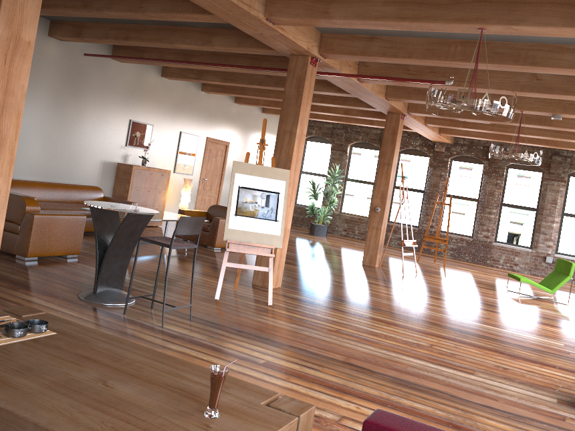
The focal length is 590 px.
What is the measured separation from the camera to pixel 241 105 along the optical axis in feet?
50.2

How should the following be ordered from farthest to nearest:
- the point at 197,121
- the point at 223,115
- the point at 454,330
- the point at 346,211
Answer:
the point at 346,211 → the point at 223,115 → the point at 197,121 → the point at 454,330

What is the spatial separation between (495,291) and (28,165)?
8.58 metres

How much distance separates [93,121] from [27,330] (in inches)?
344

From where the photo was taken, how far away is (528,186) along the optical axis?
15143 millimetres

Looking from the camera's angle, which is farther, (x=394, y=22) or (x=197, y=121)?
(x=197, y=121)

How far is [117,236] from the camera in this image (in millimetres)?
5716

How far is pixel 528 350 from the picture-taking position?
6704mm

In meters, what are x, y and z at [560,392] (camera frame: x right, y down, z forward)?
(2.40, 1.56, 5.27)

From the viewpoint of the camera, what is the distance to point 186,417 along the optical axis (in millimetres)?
2215

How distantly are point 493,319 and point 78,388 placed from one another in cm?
698

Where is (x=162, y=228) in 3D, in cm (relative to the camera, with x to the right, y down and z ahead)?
(-261, 26, 1245)

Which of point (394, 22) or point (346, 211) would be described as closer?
point (394, 22)

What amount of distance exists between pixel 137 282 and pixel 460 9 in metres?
4.54

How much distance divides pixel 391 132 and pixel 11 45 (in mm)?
8716

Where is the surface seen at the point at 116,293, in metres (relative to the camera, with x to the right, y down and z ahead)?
(-1.67, 0.75, 5.87)

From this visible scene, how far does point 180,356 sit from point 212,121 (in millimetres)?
10300

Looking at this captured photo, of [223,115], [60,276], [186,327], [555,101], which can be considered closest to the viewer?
[186,327]

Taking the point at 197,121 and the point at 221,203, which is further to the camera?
the point at 221,203

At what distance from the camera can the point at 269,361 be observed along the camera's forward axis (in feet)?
15.8

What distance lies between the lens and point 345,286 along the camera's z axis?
897 cm

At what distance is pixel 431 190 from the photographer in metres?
16.1

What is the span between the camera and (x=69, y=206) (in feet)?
32.3
